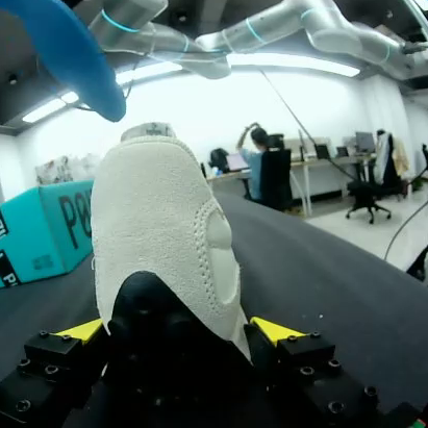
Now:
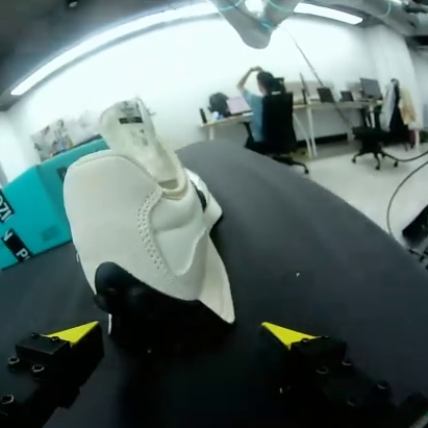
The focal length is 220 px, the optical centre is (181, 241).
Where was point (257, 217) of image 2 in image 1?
[270, 261]
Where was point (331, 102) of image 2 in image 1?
[327, 158]
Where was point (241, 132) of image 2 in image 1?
[239, 189]
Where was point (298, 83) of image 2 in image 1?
[296, 140]
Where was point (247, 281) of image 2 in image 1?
hidden
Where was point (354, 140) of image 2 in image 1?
[348, 195]
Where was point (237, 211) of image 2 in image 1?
[248, 257]
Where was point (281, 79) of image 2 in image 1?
[281, 136]
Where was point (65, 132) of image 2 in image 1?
[67, 170]
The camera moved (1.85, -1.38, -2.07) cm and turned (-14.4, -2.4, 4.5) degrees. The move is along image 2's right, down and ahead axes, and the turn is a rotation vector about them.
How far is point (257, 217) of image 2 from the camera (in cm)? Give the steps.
Same point in image 1: (270, 261)
Lens distortion: too large to triangulate
Depth by eye ≈ 23.6 cm
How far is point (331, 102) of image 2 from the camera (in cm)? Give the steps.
Same point in image 1: (327, 158)
Lens distortion: too large to triangulate
Depth by eye ≈ 222.6 cm
